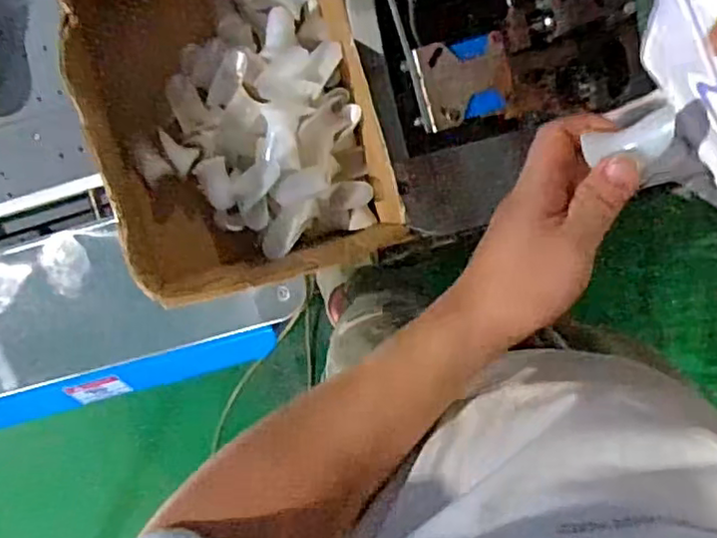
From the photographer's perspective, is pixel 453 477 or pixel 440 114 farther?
pixel 440 114

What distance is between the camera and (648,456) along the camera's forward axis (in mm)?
344

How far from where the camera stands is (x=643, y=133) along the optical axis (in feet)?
1.214

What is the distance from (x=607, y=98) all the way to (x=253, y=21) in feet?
1.112

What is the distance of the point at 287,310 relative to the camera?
0.696 m

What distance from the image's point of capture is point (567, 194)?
15.23 inches

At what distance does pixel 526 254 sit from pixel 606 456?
11.5 centimetres

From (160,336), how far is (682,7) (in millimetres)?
576

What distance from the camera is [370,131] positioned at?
1.994ft

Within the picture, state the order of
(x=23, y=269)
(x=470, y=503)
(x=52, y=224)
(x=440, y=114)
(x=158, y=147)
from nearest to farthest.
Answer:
1. (x=470, y=503)
2. (x=440, y=114)
3. (x=158, y=147)
4. (x=23, y=269)
5. (x=52, y=224)

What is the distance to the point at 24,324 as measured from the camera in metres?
0.718

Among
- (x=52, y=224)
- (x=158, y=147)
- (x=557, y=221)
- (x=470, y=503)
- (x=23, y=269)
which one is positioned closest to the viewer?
(x=470, y=503)

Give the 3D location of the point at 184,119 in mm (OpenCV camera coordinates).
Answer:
(-168, -145, 609)

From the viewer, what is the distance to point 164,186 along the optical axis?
0.627 meters

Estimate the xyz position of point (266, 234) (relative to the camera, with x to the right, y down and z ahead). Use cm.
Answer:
(-9.0, -3.4, 62.0)

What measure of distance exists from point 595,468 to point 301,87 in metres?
0.415

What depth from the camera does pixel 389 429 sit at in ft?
1.271

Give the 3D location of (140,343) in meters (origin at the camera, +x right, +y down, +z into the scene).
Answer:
(-0.248, 0.084, 0.717)

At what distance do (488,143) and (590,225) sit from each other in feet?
0.798

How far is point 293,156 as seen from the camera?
2.024 feet

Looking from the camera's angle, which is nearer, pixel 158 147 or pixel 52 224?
pixel 158 147

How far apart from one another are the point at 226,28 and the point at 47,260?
0.314 meters
